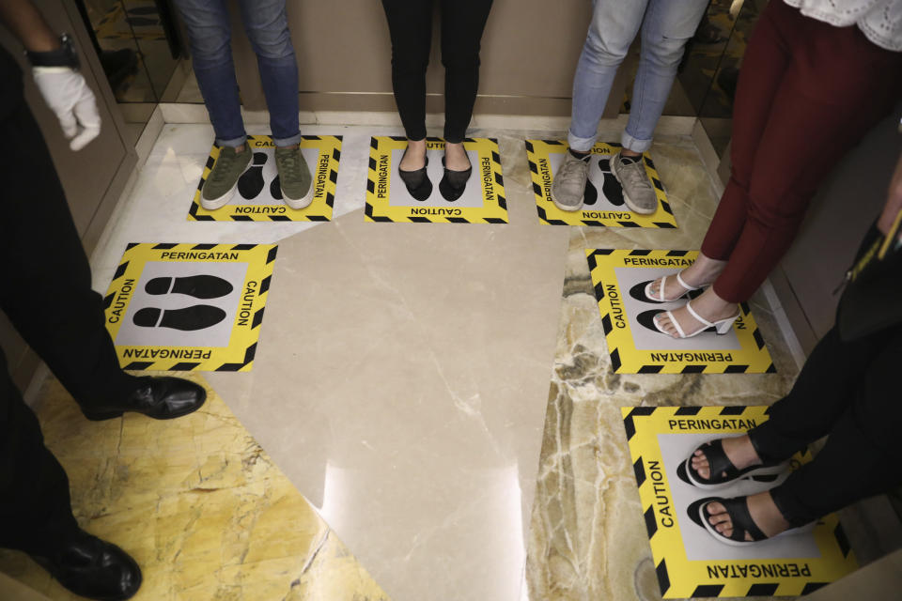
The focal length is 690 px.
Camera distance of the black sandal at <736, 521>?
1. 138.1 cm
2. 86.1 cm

1

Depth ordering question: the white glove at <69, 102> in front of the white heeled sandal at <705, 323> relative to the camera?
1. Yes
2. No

1

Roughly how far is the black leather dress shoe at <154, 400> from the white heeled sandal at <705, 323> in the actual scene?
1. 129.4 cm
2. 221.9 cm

1

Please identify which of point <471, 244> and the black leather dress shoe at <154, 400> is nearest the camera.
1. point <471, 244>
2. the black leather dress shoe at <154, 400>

2

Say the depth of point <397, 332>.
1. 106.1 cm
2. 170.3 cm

2

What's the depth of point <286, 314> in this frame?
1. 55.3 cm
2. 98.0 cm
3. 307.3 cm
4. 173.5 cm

4

